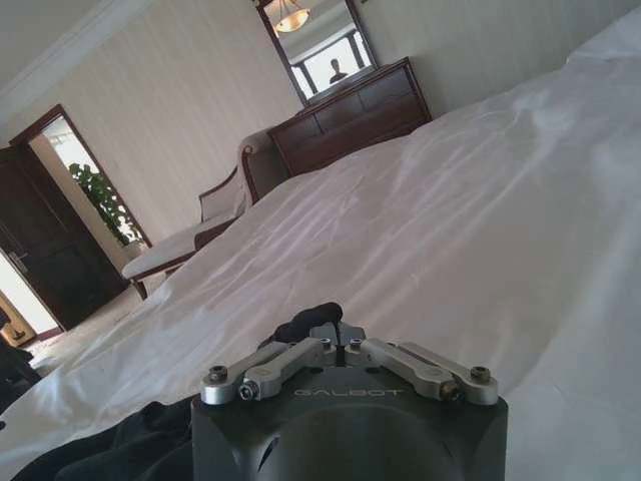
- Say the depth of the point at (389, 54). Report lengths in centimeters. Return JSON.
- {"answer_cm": 304.0}
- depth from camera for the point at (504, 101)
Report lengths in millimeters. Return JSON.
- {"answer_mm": 1058}
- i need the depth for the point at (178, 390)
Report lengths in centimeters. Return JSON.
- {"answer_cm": 45.4}
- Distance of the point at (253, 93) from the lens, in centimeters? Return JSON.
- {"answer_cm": 343.4}
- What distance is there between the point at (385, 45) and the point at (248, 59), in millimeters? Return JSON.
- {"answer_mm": 1145}
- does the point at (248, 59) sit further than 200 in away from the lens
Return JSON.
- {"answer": false}
